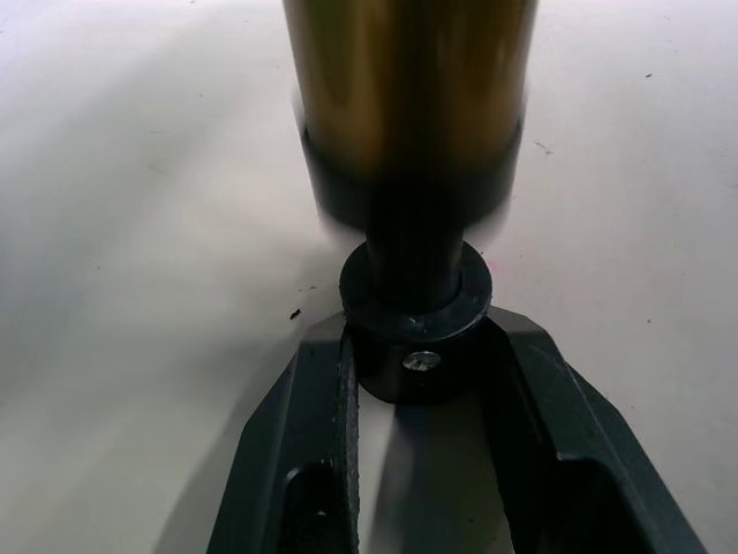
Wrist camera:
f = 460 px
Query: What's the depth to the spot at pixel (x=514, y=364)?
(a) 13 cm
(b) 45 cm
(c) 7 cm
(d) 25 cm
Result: c
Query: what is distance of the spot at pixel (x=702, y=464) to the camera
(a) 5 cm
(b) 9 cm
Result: b
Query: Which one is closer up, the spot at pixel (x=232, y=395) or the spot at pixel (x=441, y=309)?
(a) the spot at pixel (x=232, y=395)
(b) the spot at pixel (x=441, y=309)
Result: b
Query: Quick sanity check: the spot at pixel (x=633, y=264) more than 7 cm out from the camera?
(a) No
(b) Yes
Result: b
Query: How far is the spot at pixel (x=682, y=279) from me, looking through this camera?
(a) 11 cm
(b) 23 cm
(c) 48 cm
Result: a
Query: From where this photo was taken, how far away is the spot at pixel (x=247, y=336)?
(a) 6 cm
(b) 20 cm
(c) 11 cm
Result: c
